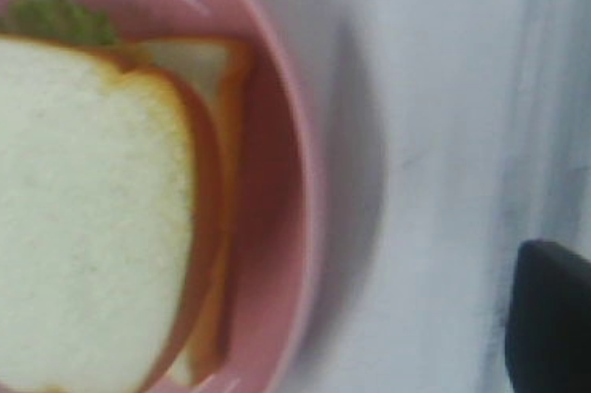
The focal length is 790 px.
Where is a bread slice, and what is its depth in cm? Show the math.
Location: (46, 171)
Edges: (1, 381), (55, 43)
Apparent size = sqrt((55 - 1)**2 + (381 - 43)**2) = 342 px
Real size ~ 10.4 cm
Distance from the camera = focal length * real size / apparent size = 790 * 10.4 / 342 = 24.0 cm
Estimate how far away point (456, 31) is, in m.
0.234
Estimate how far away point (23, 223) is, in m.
0.242
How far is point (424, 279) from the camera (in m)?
0.242
